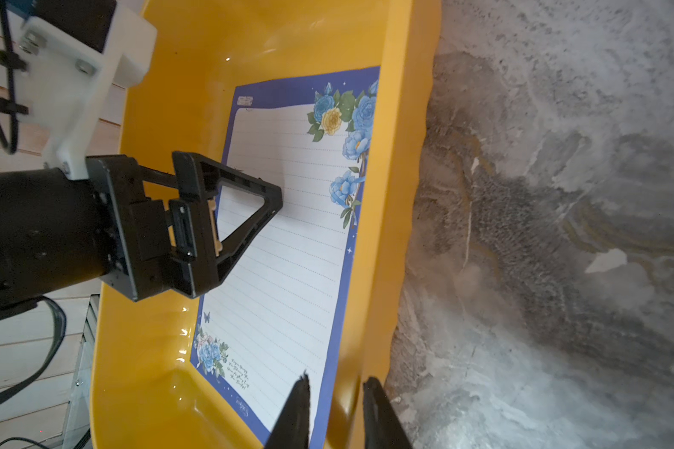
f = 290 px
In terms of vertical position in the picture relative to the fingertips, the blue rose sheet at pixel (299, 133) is further up.
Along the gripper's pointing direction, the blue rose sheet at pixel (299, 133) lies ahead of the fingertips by 14.6 cm.
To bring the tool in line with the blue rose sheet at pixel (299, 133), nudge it left.
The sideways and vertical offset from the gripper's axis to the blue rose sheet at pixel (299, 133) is 3.0 cm to the left and 5.5 cm up.
